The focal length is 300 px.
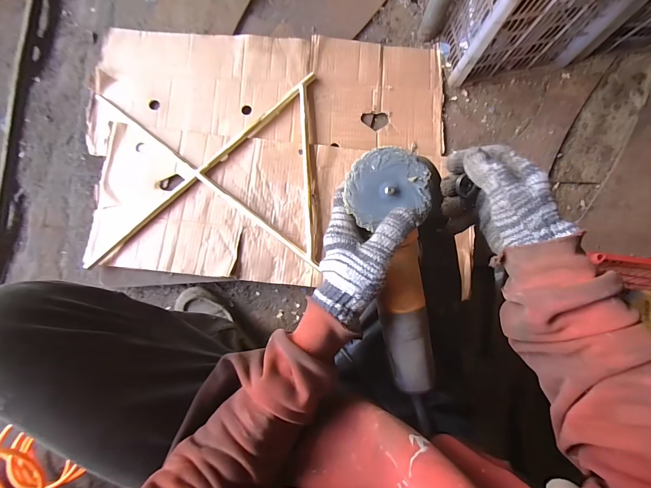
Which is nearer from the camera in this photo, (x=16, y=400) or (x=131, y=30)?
(x=16, y=400)

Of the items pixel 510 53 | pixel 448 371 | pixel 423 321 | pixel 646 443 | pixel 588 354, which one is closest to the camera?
pixel 646 443

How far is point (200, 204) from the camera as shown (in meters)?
0.665

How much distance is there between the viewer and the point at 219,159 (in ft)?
2.231

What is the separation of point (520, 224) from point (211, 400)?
365 millimetres

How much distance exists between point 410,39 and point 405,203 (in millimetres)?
643

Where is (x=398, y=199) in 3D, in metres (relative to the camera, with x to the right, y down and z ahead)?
(0.081, -0.048, 0.327)

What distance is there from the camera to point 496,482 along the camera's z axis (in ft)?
0.922

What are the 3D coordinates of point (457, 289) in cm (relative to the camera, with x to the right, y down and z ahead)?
(19.0, 6.6, 42.6)

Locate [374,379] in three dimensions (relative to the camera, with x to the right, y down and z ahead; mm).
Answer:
(63, 175, 384)

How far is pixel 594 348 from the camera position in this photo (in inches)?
10.65

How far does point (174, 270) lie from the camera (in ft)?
2.073

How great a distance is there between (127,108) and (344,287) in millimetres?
699

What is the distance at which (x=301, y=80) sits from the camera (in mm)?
701

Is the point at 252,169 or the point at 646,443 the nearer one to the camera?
the point at 646,443

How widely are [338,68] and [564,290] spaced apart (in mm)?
673

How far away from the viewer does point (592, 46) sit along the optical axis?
0.677 meters

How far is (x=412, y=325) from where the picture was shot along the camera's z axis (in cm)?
34.9

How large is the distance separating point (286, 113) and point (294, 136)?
58 millimetres

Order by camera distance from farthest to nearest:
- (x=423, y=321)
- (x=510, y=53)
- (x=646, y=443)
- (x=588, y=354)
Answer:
(x=510, y=53) → (x=423, y=321) → (x=588, y=354) → (x=646, y=443)

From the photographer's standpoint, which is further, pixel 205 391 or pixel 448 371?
pixel 448 371

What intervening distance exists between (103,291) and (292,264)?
0.372 metres

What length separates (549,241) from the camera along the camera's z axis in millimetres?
281
